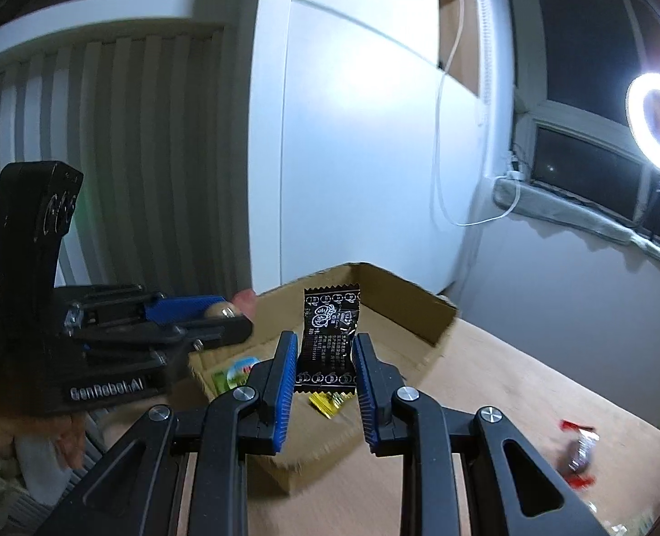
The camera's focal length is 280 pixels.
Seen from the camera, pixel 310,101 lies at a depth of 24.6 centimeters.
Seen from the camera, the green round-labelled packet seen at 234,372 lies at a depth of 23.5 centimeters.
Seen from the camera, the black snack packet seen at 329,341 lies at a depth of 11.6 centimeters.
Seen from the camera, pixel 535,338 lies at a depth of 60.7 centimeters.
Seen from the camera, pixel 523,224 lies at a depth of 59.3 centimeters.
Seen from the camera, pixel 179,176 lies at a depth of 29.8 centimeters.
